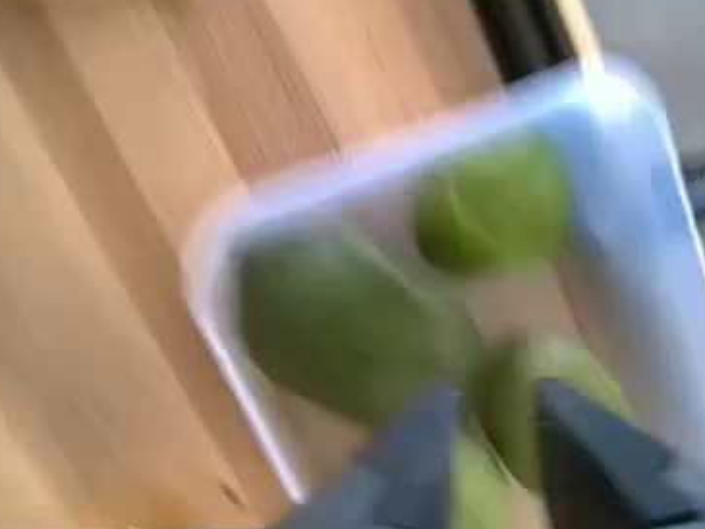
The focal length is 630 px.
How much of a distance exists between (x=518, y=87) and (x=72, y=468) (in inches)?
7.26

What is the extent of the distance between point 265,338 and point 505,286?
0.298 feet

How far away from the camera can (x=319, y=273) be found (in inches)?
6.14

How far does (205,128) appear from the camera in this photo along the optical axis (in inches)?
7.77

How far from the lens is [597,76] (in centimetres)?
15.7

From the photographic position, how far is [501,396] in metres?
0.183

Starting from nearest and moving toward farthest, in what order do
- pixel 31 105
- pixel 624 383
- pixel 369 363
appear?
1. pixel 369 363
2. pixel 31 105
3. pixel 624 383

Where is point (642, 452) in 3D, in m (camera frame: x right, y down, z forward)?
(0.034, 0.022, 0.069)

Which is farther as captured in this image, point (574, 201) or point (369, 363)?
point (574, 201)

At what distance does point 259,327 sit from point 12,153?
0.282ft

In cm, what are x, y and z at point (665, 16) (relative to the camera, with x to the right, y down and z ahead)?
(65.4, -52.2, 125.4)

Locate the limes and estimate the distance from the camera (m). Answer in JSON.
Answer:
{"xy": [491, 203], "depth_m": 0.175}

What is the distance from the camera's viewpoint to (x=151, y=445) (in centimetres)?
19.3

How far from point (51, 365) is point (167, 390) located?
1.22 inches

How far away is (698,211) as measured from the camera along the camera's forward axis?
0.618ft

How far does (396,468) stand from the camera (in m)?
0.069

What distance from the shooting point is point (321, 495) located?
2.55 inches
